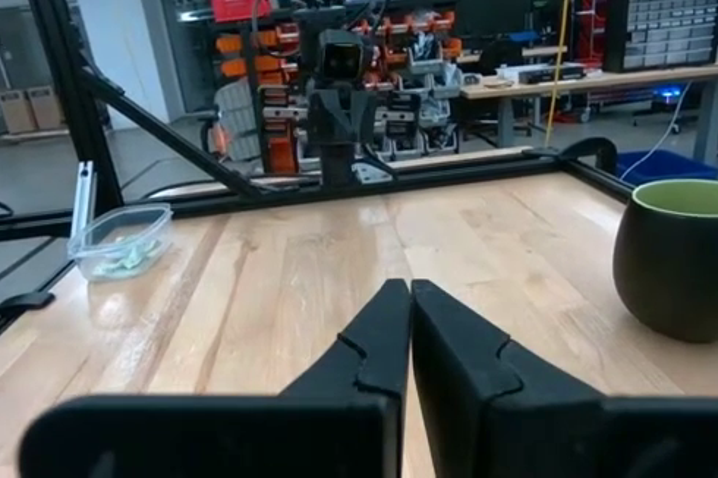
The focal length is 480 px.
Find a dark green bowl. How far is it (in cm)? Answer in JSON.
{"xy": [698, 255], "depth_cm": 31.9}
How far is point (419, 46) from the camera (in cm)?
210.9
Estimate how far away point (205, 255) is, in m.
0.594
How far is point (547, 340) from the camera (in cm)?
37.7
